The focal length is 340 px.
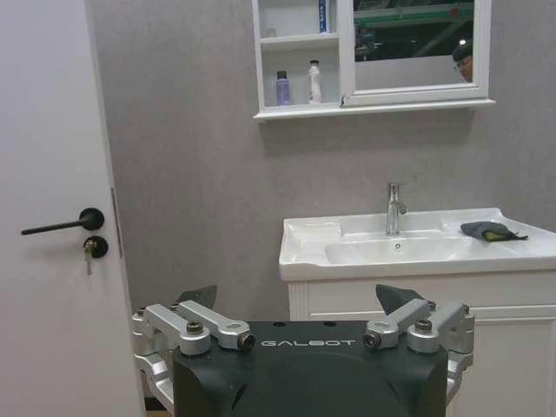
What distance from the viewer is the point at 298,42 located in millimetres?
1139

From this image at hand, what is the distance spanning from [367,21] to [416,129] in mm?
402

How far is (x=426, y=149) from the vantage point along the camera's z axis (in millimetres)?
1229

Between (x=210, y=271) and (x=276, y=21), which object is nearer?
(x=276, y=21)

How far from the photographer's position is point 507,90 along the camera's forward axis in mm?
1181

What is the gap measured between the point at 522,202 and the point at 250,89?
108.2 cm

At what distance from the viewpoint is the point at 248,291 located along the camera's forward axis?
53.61 inches

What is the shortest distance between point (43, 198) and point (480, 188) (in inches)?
53.40

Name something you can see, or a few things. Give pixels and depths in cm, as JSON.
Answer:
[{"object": "towel", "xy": [490, 230], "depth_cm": 106.9}]

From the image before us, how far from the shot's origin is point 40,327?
2.601 ft

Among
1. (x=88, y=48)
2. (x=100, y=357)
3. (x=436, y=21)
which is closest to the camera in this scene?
(x=88, y=48)

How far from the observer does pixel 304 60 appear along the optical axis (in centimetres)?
121.1

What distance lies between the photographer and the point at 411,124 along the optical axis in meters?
1.22

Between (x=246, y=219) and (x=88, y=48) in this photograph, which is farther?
(x=246, y=219)

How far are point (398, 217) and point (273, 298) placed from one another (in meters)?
0.57

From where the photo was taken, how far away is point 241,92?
1.23 meters

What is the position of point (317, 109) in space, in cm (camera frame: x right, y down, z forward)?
(12.3, -34.1, 112.6)

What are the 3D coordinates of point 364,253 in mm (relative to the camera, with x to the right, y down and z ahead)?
(289, 138, 1173)
